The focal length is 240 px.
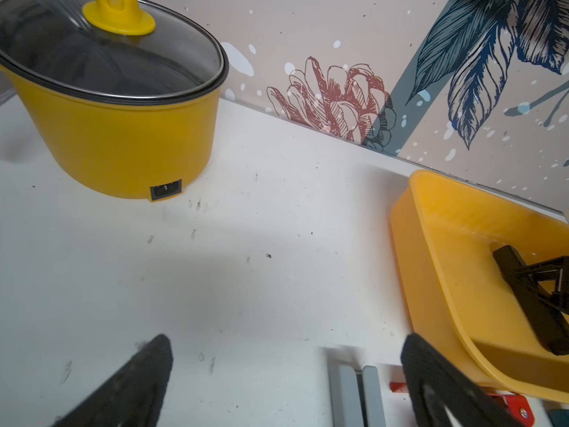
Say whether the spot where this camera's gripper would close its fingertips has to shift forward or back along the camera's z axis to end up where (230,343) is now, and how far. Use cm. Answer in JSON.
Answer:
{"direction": "forward", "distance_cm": 11.5}

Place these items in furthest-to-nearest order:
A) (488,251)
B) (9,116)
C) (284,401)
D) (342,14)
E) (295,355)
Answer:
1. (488,251)
2. (342,14)
3. (9,116)
4. (295,355)
5. (284,401)

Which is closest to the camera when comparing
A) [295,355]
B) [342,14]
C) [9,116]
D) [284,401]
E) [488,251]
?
[284,401]

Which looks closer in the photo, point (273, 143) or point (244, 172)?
point (244, 172)

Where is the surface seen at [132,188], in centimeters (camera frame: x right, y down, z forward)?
(-14.9, -2.4, 23.4)

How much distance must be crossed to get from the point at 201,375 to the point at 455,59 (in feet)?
1.776

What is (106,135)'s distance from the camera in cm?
18.3

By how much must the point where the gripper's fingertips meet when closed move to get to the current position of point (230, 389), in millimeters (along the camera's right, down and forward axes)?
(-43, 83, 98)

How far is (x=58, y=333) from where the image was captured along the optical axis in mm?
179

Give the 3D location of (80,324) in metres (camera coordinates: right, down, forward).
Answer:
(-0.158, 0.080, 0.186)

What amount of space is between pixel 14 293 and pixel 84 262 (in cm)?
4.5

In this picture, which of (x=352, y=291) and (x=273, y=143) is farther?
(x=273, y=143)

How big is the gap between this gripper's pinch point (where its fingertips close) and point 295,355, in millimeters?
146

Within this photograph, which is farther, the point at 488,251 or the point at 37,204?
the point at 488,251

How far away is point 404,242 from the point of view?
30.3 cm

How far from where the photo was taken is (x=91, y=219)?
231mm

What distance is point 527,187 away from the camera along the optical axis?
58.0 centimetres

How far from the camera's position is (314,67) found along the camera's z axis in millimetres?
407

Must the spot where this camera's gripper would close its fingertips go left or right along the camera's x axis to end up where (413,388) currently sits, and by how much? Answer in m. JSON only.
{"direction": "right", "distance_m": 0.046}

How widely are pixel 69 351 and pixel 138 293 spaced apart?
5.4 cm

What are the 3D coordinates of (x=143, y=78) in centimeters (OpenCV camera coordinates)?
(-10.5, -9.4, 17.6)

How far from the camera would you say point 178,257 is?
0.778 ft

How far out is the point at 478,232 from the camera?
406 millimetres

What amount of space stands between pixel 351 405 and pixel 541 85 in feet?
1.904

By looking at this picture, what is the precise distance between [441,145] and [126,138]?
565 mm

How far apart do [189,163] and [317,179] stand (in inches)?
7.51

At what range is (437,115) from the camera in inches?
18.18
